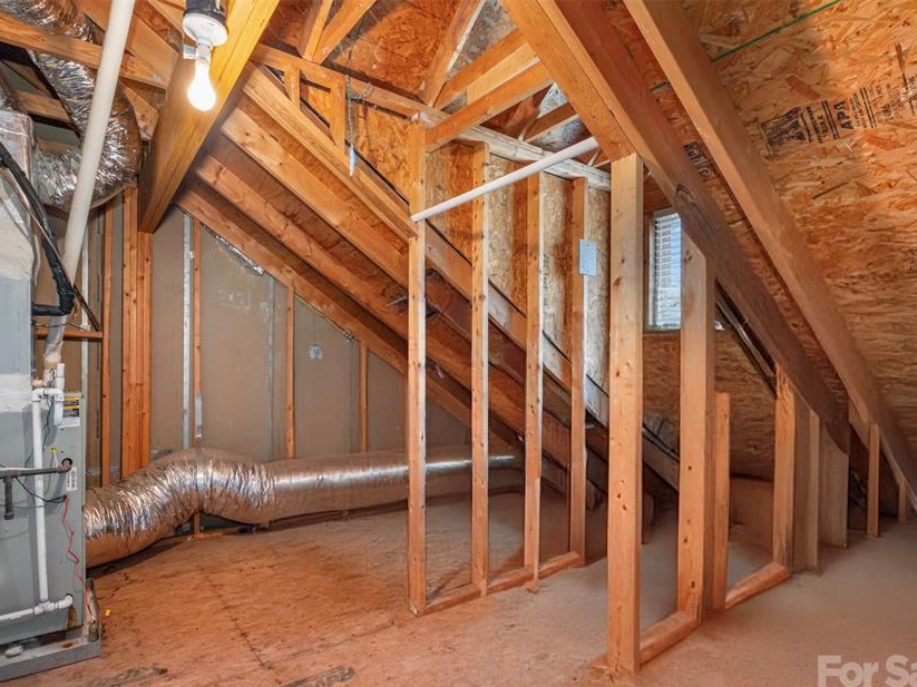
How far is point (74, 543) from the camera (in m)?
1.875
